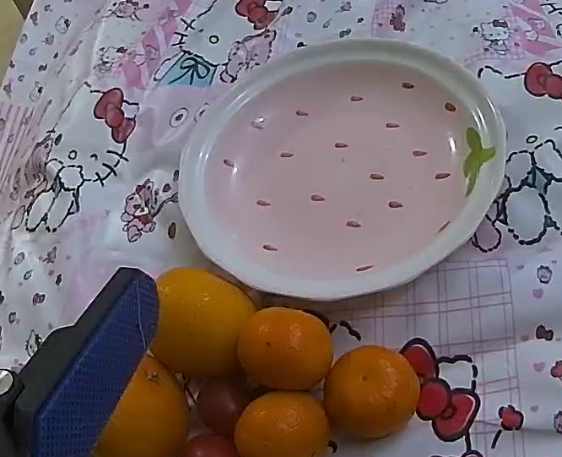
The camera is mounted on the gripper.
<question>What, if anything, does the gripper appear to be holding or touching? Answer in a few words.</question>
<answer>Possibly touching the orange fruit beside it</answer>
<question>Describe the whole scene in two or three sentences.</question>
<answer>An oval dish with a white rim and a pink, strawberry-like inside sits empty on a tablecloth printed with cartoon cats and red bows. Below it is a group of orange citrus fruits with a couple of dark reddish round items among them. Part of a black and blue gripper shows at the lower left, next to the fruit.</answer>
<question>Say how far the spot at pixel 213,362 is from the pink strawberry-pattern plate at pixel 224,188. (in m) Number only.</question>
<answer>0.124</answer>
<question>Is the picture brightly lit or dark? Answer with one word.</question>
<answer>Bright</answer>
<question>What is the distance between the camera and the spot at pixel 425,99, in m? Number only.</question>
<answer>0.330</answer>
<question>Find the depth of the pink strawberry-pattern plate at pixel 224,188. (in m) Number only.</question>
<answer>0.333</answer>
